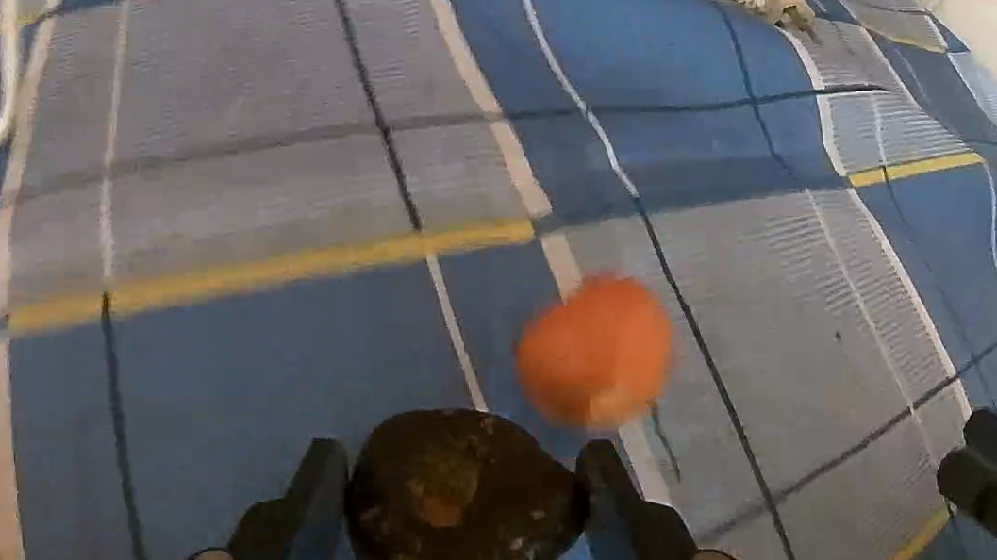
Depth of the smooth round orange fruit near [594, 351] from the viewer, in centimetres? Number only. 12.9
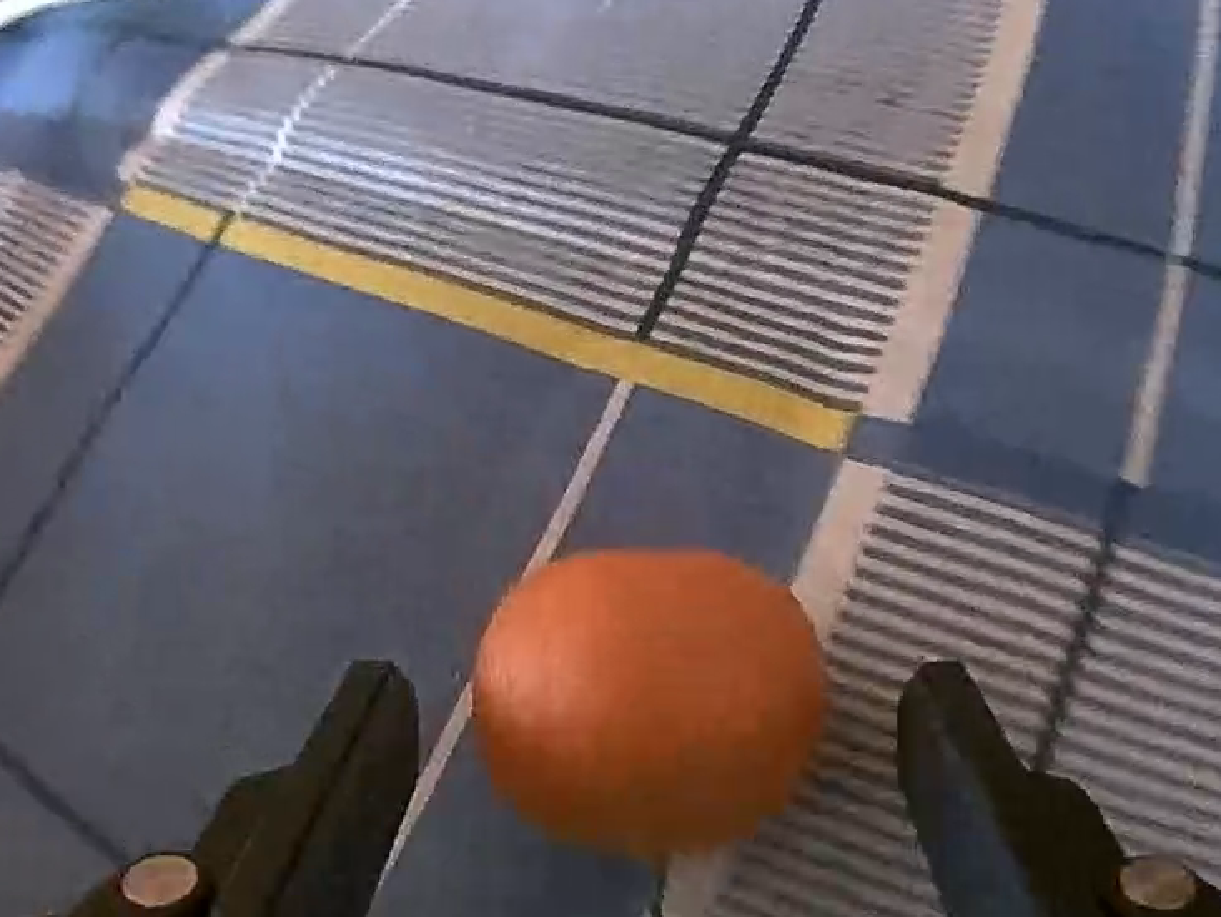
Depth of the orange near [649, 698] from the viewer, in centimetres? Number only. 10.1
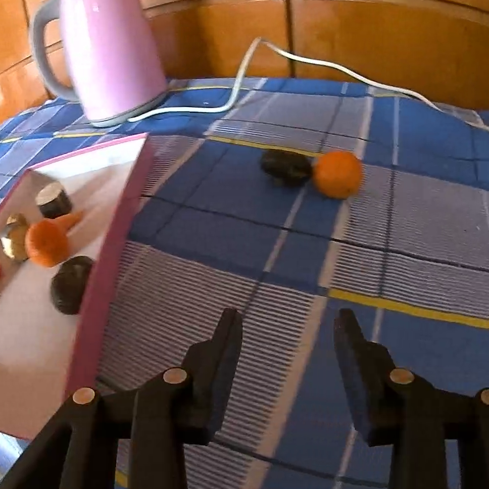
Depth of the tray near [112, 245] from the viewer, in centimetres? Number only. 19.7
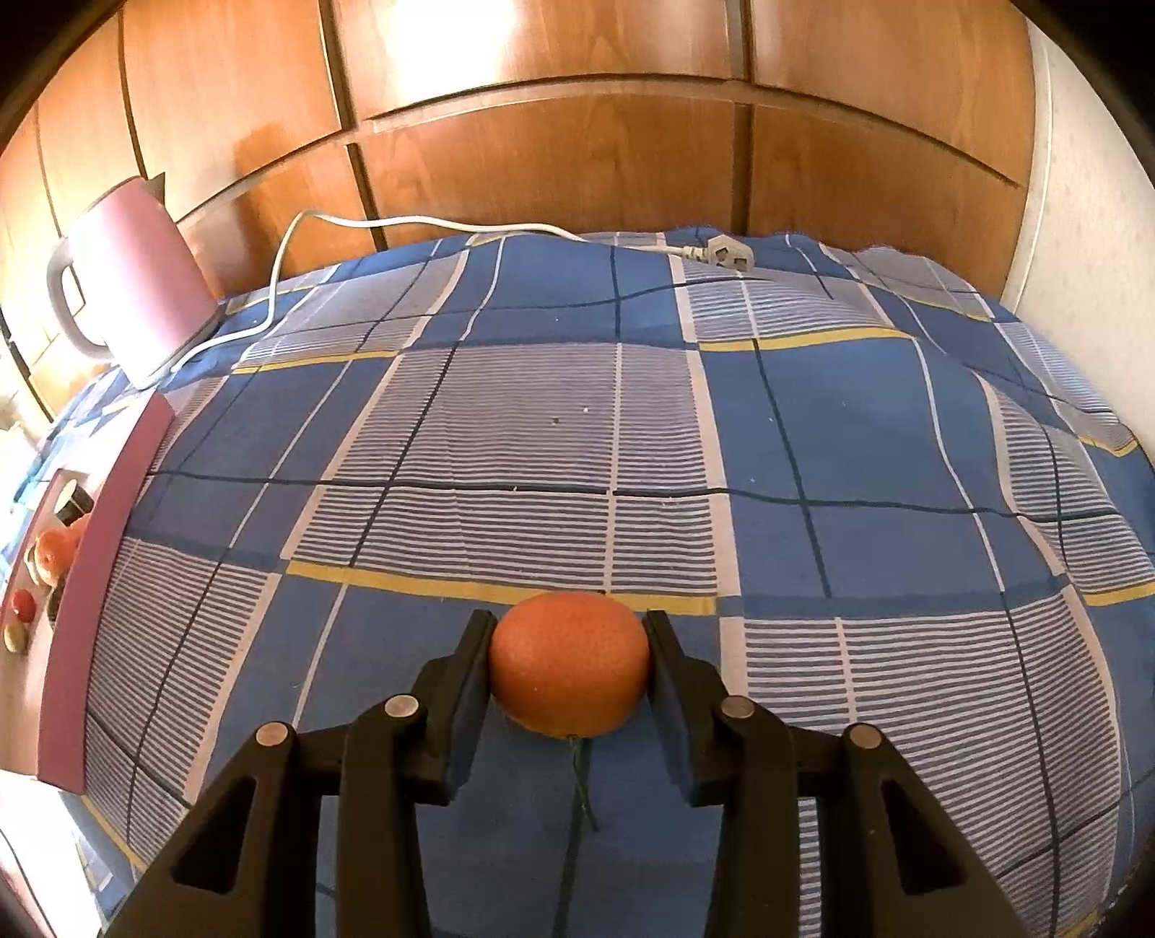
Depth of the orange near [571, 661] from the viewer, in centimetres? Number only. 9.3
